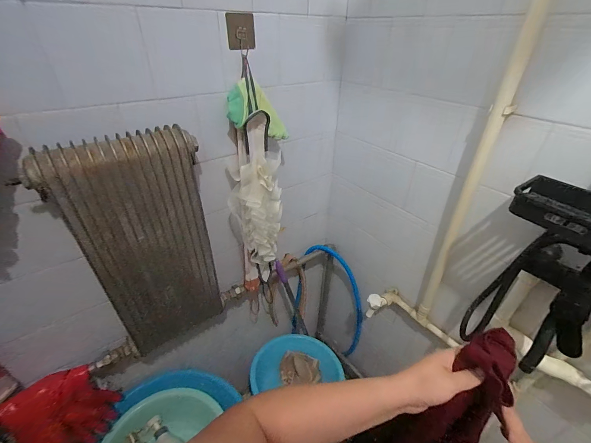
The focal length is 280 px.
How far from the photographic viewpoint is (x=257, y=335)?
3.886 ft

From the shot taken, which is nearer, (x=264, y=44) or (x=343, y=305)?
(x=264, y=44)

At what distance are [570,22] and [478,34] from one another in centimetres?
16.0

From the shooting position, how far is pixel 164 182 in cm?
56.7

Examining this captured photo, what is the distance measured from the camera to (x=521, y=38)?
1.482ft

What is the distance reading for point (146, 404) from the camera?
88.9 cm

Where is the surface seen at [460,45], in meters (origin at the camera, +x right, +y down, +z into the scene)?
(0.348, -0.371, 0.590)

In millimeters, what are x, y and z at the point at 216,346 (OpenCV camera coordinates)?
(-297, 470, 1047)

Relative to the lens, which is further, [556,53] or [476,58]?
[476,58]

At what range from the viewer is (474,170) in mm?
574

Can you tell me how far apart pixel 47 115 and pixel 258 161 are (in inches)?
15.39

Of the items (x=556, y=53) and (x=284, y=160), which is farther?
(x=284, y=160)

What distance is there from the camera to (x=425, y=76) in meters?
0.666

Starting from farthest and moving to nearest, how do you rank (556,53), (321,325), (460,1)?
(321,325) > (460,1) > (556,53)

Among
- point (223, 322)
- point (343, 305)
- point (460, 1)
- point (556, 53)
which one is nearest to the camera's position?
point (556, 53)

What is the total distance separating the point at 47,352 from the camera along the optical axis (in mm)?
663

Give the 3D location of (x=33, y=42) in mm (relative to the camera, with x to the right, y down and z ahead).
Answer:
(-391, -268, 417)

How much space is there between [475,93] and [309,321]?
3.795 ft

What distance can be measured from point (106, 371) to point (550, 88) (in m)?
1.189

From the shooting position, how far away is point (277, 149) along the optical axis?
2.297 feet

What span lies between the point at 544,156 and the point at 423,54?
33.9 cm

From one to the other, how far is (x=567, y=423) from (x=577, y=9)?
81.9 cm

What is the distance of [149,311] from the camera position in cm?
73.0
